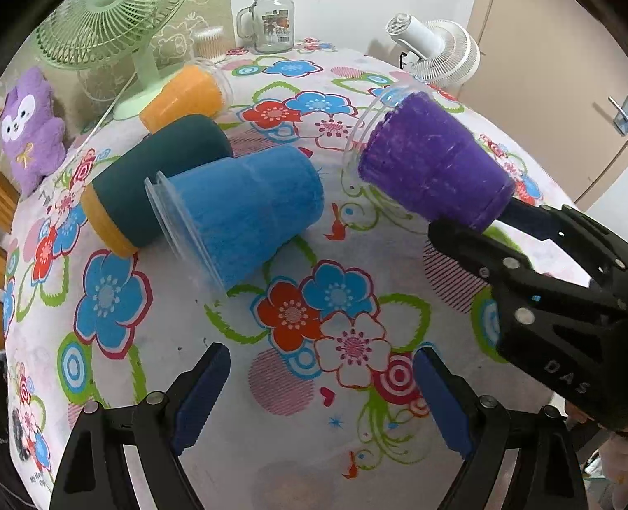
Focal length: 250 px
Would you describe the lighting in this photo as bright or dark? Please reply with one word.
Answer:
Bright
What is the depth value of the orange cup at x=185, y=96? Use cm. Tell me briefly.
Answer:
Depth: 18 centimetres.
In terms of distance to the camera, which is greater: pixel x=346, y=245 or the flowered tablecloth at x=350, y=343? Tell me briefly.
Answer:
Pixel x=346, y=245, by depth.
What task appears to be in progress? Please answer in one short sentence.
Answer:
Grippers appear to be handling and arranging colourful cups on a table.
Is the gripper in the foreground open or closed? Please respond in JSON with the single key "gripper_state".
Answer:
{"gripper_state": "open"}
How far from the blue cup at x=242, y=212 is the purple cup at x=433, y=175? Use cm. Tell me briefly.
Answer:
Around 9 centimetres, point to point.
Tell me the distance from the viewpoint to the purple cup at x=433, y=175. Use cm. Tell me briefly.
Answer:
Around 11 centimetres.
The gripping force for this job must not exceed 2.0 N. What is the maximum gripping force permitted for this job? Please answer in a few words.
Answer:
No more than 2.0 N
